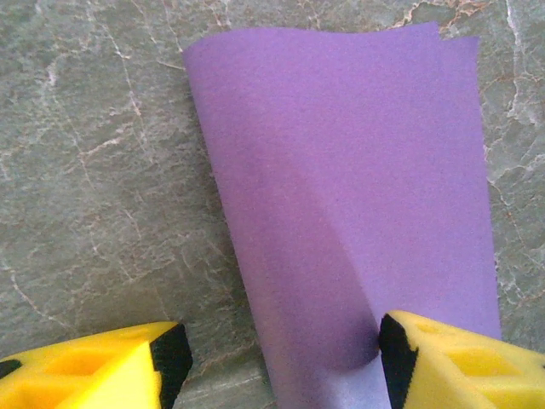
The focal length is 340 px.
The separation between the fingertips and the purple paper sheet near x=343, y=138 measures 2.3 in.
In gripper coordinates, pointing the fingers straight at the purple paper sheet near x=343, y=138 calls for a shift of 0.8 in right and 1.9 in up.
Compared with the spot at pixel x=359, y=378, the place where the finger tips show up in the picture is higher.
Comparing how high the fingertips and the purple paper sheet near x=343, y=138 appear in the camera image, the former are lower.
